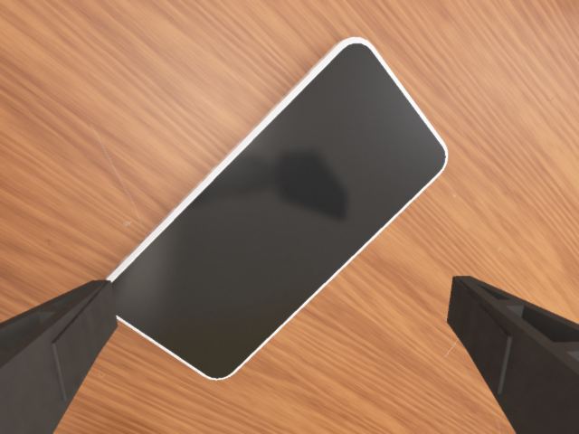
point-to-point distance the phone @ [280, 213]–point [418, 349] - 11.1 cm
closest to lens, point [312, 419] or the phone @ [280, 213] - The phone @ [280, 213]
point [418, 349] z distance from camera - 20.8 cm
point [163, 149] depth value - 15.0 cm
